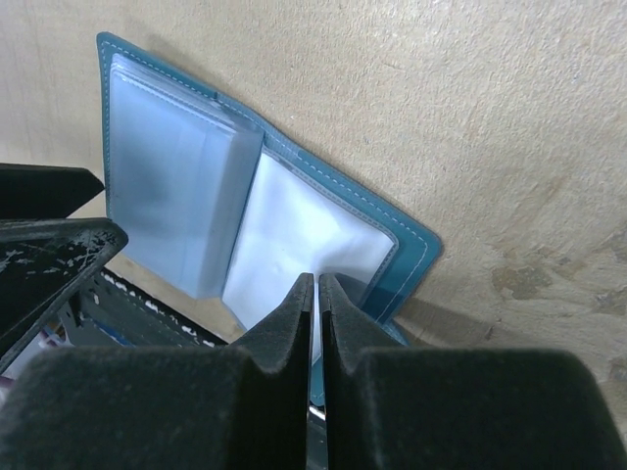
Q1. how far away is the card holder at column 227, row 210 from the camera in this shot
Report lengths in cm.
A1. Maybe 15.7 centimetres.

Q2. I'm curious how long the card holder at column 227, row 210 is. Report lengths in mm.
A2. I make the card holder at column 227, row 210 about 140 millimetres.

